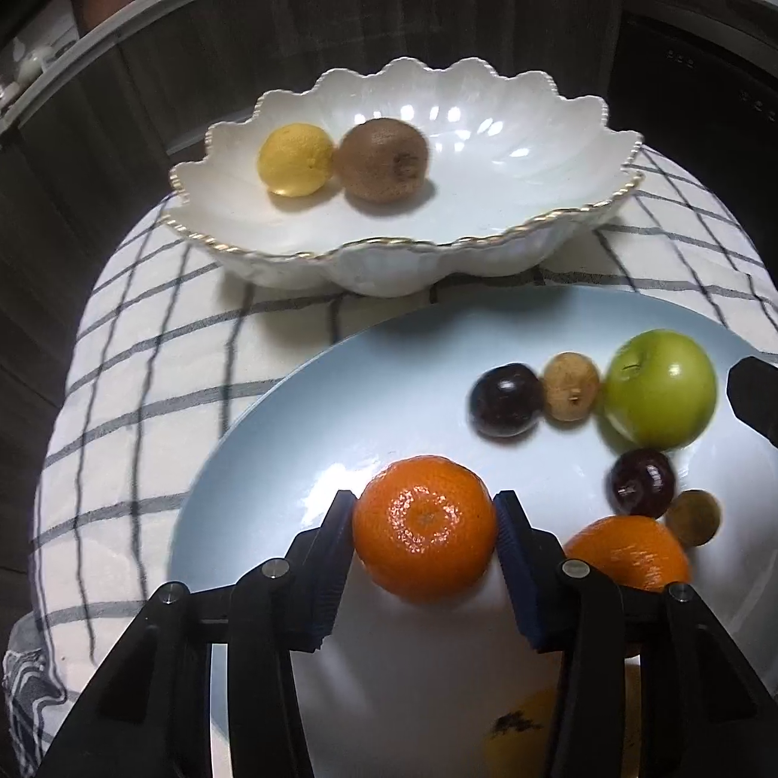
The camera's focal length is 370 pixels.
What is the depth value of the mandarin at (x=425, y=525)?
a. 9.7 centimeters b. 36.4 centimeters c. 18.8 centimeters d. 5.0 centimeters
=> a
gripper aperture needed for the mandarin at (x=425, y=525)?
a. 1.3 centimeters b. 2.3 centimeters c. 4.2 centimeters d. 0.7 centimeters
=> c
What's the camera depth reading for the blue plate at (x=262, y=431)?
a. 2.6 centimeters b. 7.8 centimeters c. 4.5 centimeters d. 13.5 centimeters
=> d
